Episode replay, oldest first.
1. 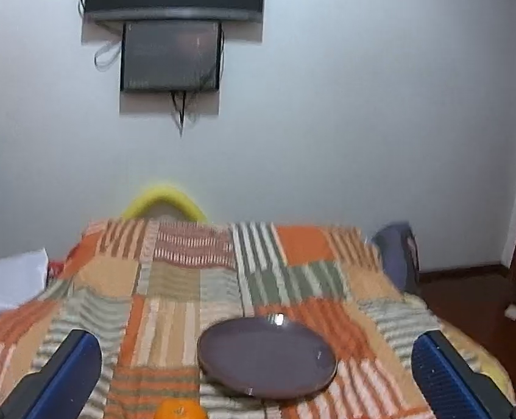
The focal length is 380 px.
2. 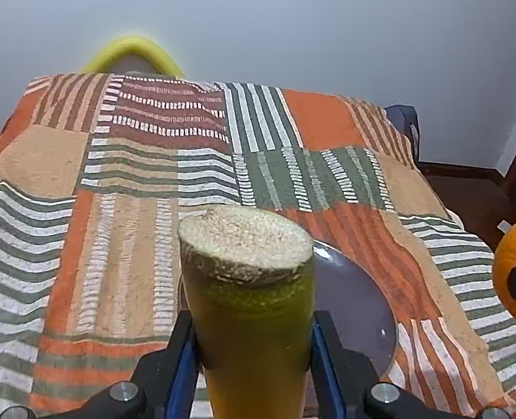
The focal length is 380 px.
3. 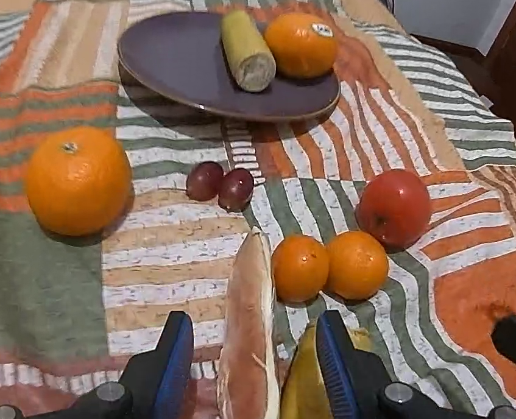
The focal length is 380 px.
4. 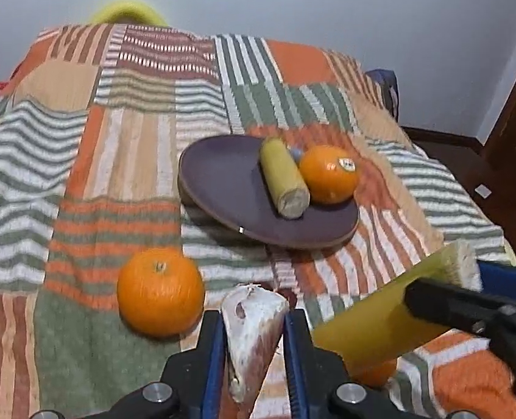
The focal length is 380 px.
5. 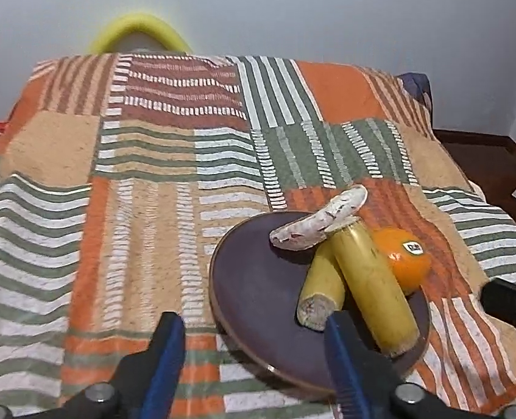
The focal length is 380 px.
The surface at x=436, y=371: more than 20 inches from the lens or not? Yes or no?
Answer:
No
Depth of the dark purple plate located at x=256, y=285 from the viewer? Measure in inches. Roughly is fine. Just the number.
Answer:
12
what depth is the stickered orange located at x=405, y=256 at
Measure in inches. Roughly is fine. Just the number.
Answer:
11
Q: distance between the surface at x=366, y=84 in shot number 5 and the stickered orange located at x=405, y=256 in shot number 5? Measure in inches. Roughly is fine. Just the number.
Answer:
16
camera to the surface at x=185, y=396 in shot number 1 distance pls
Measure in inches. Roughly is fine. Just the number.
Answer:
16
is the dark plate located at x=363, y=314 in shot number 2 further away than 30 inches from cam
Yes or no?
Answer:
No
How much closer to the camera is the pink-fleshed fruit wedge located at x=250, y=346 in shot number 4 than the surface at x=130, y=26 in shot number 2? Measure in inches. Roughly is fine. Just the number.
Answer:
40
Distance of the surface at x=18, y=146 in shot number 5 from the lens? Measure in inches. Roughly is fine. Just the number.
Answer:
14
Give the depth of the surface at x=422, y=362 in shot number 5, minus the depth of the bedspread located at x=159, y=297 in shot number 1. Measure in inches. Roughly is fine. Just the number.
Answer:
-15
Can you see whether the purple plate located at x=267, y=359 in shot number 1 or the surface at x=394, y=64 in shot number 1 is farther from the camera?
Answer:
surface at x=394, y=64 in shot number 1
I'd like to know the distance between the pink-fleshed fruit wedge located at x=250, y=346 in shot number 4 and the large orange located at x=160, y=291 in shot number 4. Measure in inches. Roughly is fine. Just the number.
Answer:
6
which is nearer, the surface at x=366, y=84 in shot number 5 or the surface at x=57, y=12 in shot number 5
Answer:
surface at x=366, y=84 in shot number 5
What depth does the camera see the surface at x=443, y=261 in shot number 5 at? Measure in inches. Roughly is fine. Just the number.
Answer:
14
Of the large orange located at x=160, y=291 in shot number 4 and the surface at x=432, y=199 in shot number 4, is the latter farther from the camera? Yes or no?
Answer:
Yes
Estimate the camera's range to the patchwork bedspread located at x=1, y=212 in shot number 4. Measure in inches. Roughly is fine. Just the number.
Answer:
11
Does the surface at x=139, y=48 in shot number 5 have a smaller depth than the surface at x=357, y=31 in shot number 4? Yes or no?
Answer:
Yes
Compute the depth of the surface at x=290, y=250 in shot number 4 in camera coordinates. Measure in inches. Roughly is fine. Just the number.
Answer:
13
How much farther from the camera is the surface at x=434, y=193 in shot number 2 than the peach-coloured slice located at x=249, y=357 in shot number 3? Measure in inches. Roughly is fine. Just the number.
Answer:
17
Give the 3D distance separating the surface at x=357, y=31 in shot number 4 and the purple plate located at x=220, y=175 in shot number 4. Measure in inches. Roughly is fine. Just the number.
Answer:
56
